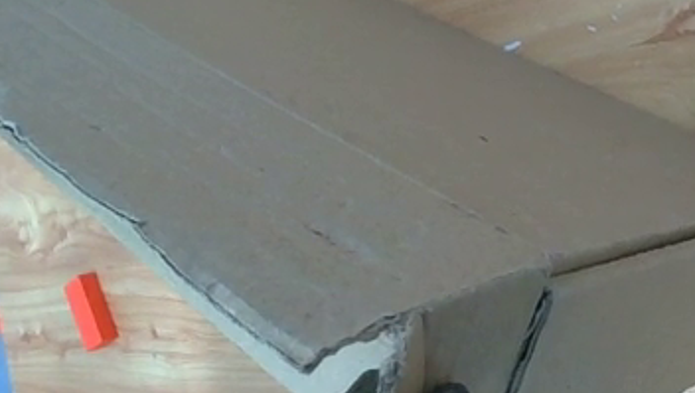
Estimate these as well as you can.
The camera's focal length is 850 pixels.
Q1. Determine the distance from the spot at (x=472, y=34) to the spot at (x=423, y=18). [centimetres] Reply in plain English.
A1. Around 2.3 cm.

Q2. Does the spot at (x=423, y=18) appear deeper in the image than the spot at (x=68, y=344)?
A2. no

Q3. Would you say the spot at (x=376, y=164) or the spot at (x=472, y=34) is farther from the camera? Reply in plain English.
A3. the spot at (x=472, y=34)

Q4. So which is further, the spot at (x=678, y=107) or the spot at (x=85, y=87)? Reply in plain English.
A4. The spot at (x=678, y=107) lies farther out.

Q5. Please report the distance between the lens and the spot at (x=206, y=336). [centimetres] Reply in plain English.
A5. That's 53.8 cm.

